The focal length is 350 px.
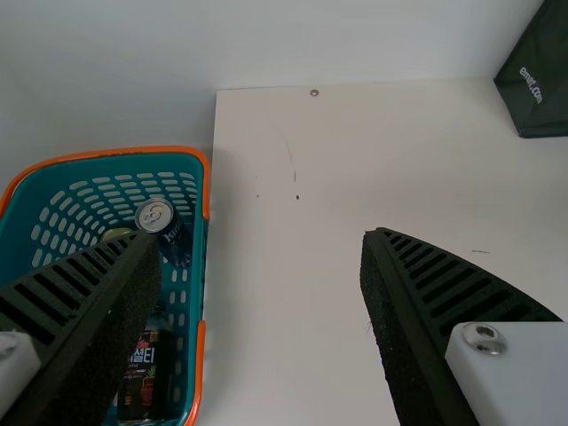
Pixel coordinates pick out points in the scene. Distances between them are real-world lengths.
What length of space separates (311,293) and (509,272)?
0.856 feet

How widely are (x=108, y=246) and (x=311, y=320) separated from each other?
0.357 meters

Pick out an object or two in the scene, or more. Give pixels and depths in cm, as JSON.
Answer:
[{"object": "coffee bottle", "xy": [140, 377], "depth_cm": 46.7}]

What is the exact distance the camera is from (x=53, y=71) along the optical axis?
0.558m

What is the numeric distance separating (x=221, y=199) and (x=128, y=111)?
29.0 cm

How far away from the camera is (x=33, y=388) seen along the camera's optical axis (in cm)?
6.1

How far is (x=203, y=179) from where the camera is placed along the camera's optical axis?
0.449 m

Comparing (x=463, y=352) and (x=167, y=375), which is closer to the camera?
(x=463, y=352)

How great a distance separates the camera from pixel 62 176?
1.672ft

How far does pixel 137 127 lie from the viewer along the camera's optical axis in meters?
0.679

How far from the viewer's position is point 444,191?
0.504m

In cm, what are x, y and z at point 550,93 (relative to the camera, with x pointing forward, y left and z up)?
(48.3, -37.6, 16.1)

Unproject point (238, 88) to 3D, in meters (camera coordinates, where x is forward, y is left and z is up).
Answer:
(0.607, 0.080, 0.209)

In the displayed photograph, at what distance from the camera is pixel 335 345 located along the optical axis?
41.3 centimetres

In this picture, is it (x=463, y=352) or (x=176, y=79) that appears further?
(x=176, y=79)

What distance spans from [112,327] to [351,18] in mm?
538

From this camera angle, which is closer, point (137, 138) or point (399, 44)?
point (399, 44)

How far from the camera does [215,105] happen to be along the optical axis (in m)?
0.637
